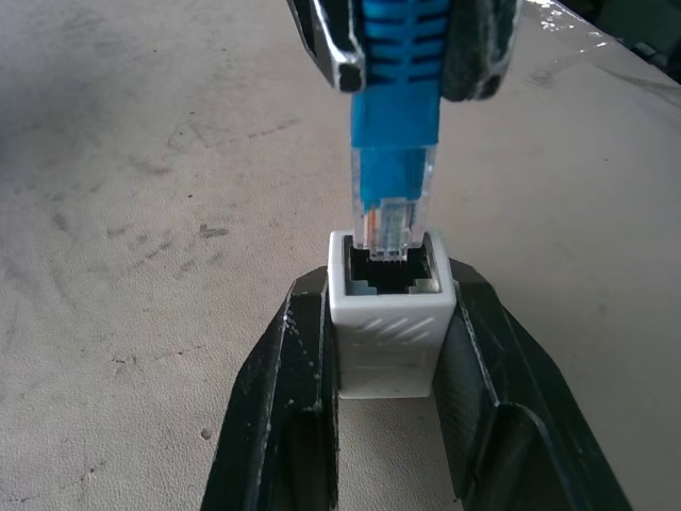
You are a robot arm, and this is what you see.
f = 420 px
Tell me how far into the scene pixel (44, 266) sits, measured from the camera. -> 11.6 centimeters
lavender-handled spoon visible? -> No
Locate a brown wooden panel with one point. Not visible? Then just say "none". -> none
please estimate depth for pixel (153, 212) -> 12.8 centimeters
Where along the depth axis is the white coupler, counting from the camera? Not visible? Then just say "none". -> 7.4 centimeters
